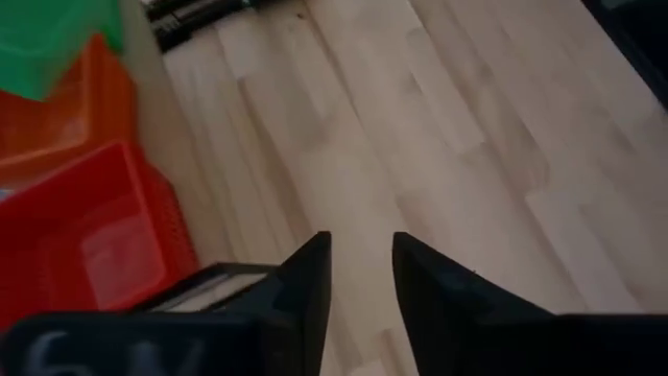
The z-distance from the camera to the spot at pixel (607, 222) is 0.380m.
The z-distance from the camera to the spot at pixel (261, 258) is 0.427m.
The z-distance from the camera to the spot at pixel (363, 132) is 0.449m.
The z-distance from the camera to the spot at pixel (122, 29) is 0.359m.
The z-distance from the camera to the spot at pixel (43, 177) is 0.247m.
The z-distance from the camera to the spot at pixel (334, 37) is 0.491m.
